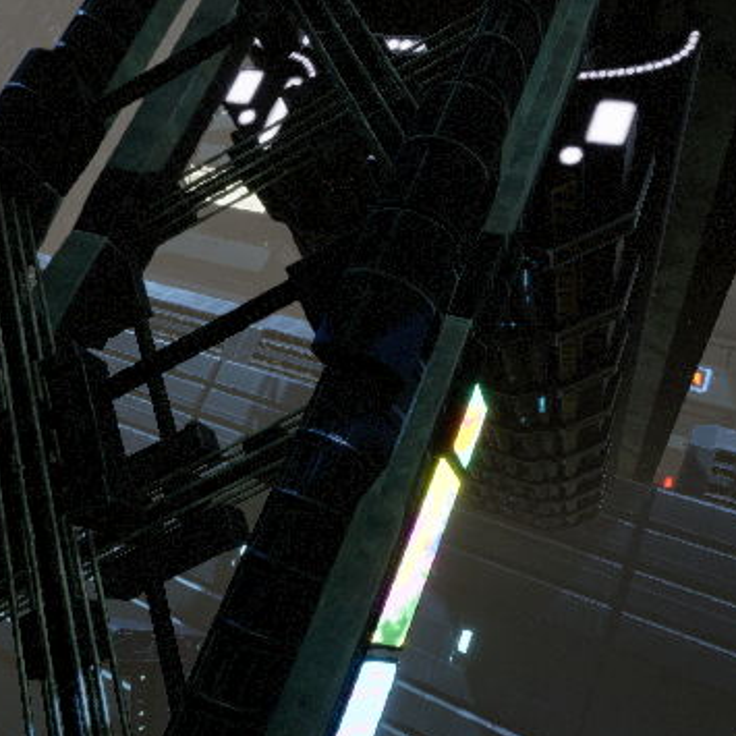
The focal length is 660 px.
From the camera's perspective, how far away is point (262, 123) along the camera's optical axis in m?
5.50

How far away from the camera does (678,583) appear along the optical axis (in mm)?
13974

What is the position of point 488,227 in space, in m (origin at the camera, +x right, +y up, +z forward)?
(0.65, 0.76, 3.64)

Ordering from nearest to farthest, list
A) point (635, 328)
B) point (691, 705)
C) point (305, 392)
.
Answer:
1. point (635, 328)
2. point (691, 705)
3. point (305, 392)

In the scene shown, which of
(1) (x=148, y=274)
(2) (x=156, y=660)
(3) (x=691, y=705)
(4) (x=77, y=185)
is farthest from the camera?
(4) (x=77, y=185)

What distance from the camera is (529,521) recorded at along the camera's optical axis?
47.0 ft

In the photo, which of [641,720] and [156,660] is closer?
[641,720]

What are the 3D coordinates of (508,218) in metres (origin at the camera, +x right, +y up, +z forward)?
(0.76, 0.80, 3.62)

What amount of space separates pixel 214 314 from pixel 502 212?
18.1 metres

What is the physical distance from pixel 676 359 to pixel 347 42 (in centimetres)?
774

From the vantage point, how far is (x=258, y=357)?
65.5ft

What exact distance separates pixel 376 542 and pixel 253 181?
2.85m

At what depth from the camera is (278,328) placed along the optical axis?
20083mm

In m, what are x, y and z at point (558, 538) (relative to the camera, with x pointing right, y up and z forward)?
(4.34, -3.88, 14.91)

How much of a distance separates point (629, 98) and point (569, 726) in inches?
512

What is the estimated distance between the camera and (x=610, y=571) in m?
14.3

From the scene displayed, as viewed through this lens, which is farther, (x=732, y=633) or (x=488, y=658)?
(x=488, y=658)

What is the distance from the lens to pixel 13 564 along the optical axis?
9.27ft

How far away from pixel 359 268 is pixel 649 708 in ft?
46.1

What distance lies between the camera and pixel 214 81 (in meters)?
5.07

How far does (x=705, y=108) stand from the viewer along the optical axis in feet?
18.1

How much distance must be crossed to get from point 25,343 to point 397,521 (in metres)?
1.95

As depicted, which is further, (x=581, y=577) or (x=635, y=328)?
(x=581, y=577)
